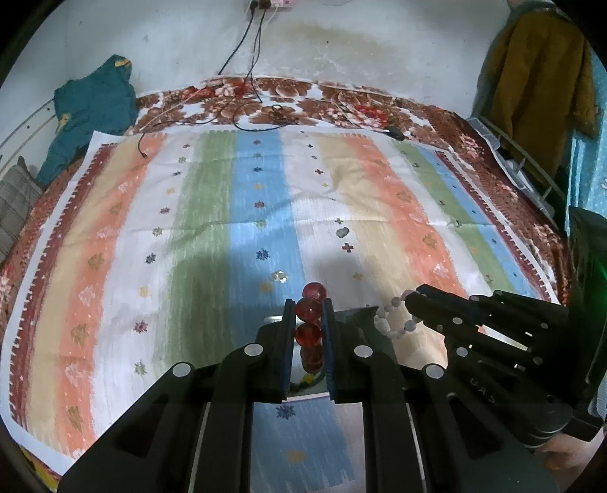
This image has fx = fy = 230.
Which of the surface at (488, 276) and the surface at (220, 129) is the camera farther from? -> The surface at (220, 129)
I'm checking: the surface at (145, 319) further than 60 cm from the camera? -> No
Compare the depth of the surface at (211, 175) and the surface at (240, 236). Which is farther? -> The surface at (211, 175)
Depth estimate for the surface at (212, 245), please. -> 35.3 cm
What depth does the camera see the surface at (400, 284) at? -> 36.2 cm
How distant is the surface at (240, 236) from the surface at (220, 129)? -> 42.6 cm
